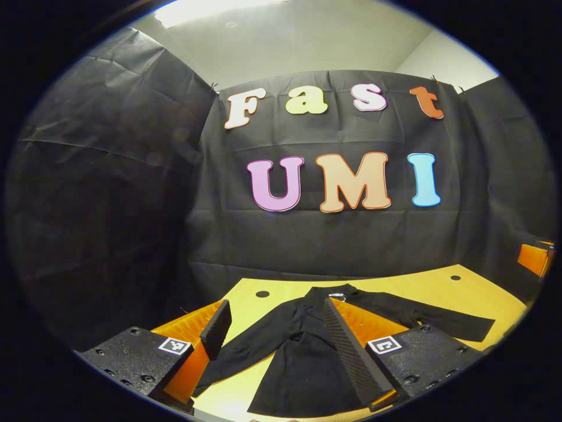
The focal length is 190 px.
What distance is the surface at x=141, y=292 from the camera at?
Approximately 0.514m.

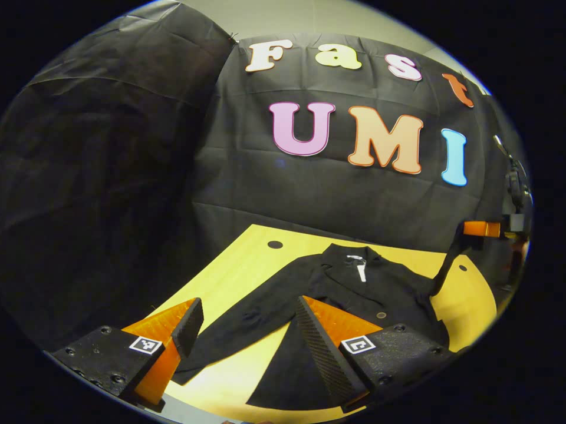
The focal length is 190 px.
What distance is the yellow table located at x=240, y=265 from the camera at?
Approximately 0.455m.

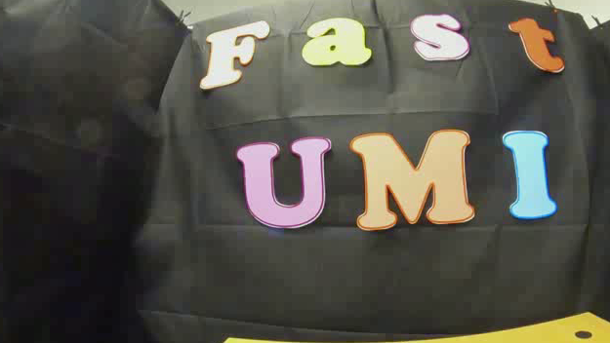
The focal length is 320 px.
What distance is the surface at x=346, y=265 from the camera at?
Approximately 0.833m.

